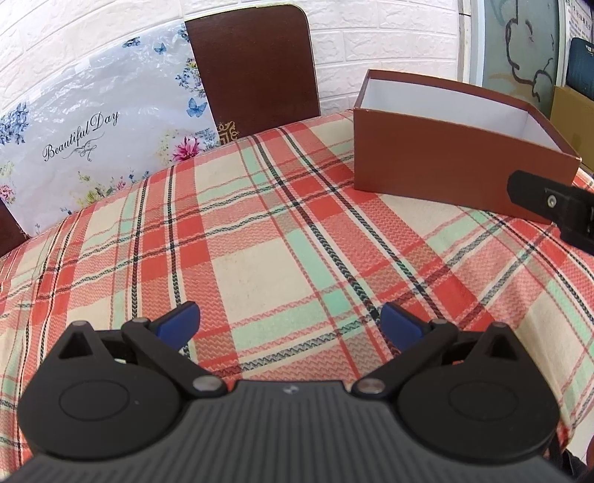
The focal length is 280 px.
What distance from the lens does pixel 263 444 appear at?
42 mm

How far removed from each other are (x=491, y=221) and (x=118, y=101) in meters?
0.552

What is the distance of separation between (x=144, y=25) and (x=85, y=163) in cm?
25.7

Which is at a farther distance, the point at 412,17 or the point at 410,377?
the point at 412,17

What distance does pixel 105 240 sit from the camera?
0.319 m

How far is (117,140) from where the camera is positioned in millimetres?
383

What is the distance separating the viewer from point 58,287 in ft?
0.883

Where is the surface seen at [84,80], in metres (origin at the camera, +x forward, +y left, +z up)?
(0.297, 0.327, 0.255)

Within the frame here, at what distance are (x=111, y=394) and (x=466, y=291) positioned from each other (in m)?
0.247

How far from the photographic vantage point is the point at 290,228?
28.9 centimetres

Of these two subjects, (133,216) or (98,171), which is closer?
(133,216)

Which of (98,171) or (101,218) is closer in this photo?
(101,218)

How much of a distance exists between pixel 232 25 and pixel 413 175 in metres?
0.365

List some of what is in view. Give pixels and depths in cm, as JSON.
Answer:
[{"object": "bench", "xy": [260, 260], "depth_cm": 26.3}]

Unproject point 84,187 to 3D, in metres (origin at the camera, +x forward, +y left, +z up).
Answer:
(0.401, 0.375, 0.097)

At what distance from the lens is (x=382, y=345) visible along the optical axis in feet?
0.605

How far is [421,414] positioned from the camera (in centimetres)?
4.7

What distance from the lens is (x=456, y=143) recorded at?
0.738 ft
